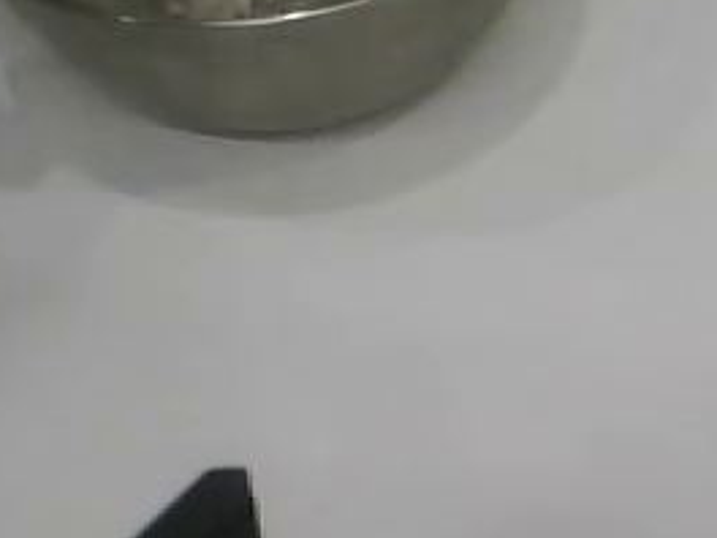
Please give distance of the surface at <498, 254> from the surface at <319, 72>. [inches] 3.1 inches.
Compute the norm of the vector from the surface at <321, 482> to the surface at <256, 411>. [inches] 1.2 inches.
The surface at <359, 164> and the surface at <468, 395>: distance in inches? 3.8 inches.
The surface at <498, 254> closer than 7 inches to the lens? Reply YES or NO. NO.
